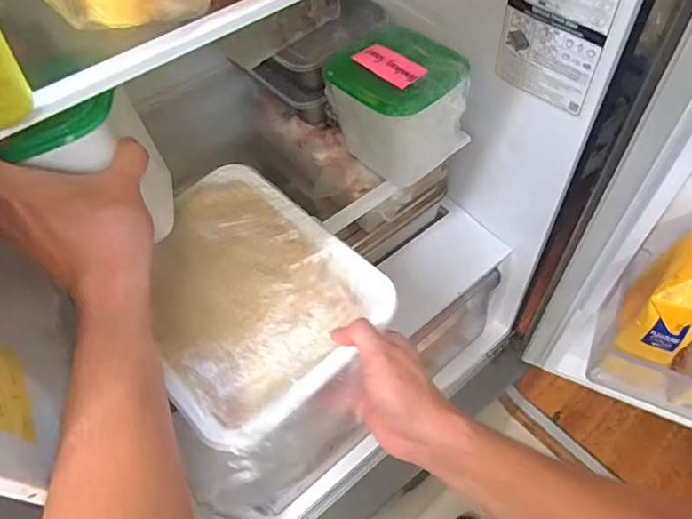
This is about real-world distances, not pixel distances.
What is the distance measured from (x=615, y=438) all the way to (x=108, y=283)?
51.58 inches

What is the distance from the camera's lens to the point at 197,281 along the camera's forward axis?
1.508 ft

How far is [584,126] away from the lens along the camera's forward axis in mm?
477

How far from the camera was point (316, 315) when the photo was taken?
0.442 metres

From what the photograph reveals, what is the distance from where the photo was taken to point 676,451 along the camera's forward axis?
3.952 ft

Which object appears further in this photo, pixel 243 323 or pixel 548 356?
pixel 548 356

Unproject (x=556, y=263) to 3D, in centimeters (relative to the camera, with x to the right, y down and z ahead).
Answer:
(27.3, 0.5, 62.6)

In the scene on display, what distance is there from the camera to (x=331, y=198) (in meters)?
0.679

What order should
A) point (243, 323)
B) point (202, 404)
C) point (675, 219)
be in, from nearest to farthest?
point (202, 404) < point (243, 323) < point (675, 219)

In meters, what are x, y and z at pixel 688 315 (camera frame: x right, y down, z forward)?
(0.303, 0.050, 0.417)

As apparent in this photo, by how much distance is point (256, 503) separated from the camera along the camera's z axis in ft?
2.300

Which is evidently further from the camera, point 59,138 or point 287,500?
point 287,500

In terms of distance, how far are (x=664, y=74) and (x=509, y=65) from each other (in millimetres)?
156

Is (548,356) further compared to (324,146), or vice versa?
(548,356)

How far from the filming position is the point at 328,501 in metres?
0.759

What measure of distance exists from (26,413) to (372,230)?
0.410 metres

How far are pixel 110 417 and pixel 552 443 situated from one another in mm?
1300

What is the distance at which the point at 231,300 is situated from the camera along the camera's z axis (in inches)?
17.83

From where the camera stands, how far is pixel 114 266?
0.323 meters

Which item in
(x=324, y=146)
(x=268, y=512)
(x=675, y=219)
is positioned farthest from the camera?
(x=268, y=512)

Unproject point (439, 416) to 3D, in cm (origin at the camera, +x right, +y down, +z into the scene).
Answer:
(6.8, 11.5, 35.7)

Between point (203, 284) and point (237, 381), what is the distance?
0.099 m

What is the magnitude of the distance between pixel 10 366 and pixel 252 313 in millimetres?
175
